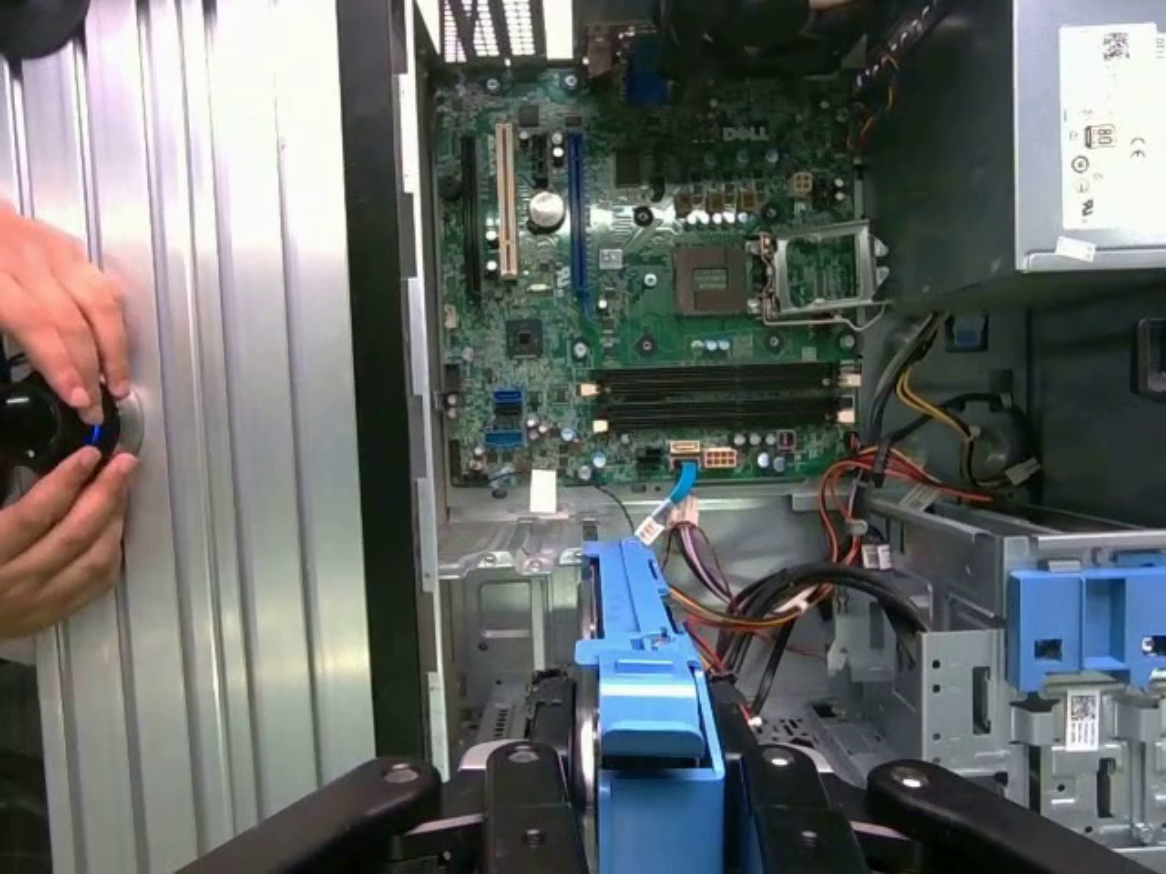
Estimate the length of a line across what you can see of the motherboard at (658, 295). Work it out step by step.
Physical size ≈ 23.7 cm
Edges: (650, 40), (664, 477)
Apparent size = √((664 - 650)² + (477 - 40)²) = 437 px
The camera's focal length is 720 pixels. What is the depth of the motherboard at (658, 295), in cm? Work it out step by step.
Distance from the camera = focal length × physical size / apparent size = 720 × 23.7 / 437 = 39.0 cm
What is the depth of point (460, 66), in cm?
40.7
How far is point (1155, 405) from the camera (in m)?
0.334
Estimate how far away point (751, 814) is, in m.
0.096
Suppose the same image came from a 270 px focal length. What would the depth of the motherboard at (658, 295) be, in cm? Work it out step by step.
Distance from the camera = focal length × physical size / apparent size = 270 × 23.7 / 437 = 14.6 cm
